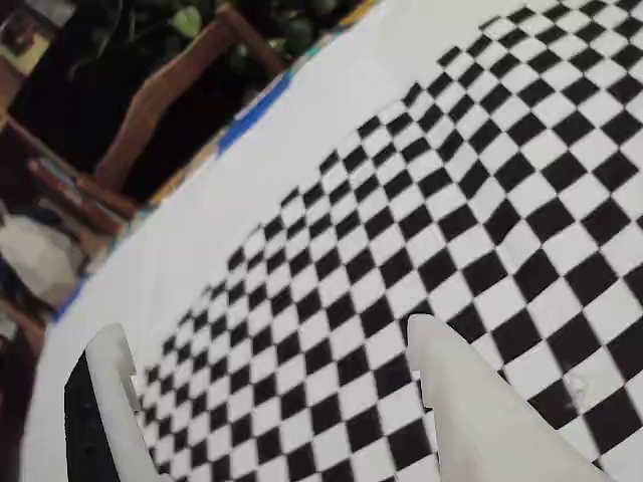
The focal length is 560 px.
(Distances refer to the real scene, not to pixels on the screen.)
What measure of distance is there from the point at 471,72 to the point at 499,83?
34mm

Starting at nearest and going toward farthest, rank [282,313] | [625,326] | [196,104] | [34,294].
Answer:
[625,326] → [282,313] → [196,104] → [34,294]

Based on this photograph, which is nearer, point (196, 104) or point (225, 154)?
point (225, 154)

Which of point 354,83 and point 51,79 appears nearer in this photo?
point 354,83

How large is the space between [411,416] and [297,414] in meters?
0.073

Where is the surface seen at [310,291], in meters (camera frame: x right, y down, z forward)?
(-0.030, 0.033, 0.332)

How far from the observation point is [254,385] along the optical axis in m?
0.314

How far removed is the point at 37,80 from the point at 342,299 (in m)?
0.961

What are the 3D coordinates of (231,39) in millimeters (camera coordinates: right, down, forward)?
(-201, -307, 787)

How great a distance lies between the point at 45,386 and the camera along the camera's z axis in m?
0.571

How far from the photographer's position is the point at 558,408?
0.188 metres

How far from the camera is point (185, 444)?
0.321 metres

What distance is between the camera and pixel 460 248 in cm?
27.1

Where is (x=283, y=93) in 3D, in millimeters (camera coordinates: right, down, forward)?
(-81, -151, 559)

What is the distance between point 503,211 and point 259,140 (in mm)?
323

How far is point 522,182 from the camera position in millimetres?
264

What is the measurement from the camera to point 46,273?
3.833 feet

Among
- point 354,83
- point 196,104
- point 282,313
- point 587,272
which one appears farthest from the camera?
point 196,104

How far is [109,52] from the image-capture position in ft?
2.910

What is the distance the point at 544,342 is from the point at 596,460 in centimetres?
5.9

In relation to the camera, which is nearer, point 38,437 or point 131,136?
point 38,437

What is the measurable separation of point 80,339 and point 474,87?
0.515 m

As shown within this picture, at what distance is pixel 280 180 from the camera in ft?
1.467
